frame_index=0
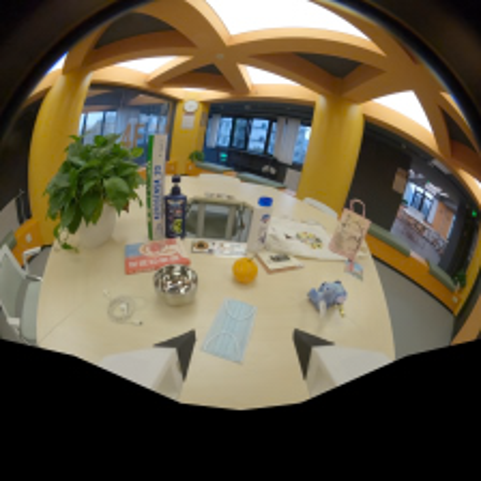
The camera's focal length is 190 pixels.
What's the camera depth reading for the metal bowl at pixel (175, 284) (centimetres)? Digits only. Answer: 46.3
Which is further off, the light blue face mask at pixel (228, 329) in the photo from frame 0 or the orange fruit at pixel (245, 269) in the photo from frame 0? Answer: orange fruit
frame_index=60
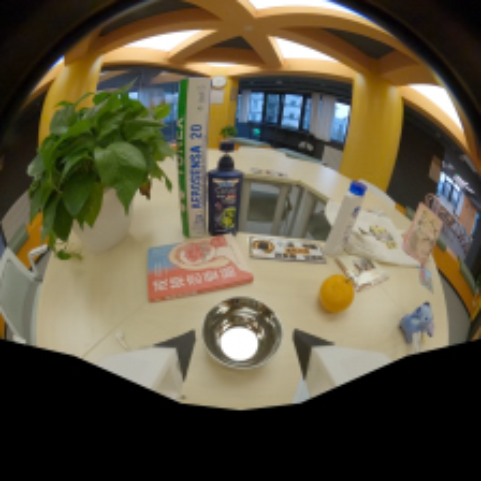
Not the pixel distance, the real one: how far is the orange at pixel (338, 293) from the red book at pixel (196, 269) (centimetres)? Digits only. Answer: 28.1
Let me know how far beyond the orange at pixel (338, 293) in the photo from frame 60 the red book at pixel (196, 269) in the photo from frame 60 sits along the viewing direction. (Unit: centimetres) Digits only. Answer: 7.6
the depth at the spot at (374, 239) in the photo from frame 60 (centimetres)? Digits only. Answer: 54.8
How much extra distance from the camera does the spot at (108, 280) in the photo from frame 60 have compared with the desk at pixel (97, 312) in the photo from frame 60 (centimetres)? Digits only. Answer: 6.7
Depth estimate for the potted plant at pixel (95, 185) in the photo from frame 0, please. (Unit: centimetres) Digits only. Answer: 40.2
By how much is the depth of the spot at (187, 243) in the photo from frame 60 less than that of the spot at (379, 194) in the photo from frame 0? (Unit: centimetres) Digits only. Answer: 287.1
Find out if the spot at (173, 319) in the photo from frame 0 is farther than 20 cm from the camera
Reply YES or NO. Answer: YES
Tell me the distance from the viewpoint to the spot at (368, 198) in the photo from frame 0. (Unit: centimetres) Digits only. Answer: 351.6
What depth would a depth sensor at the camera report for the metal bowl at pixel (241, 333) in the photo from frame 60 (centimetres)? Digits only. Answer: 27.4
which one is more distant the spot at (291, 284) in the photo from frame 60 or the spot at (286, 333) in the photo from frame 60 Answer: spot at (291, 284) in the photo from frame 60
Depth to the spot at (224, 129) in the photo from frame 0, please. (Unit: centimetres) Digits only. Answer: 527.0
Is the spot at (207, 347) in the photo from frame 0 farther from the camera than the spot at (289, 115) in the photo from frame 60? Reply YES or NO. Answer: NO
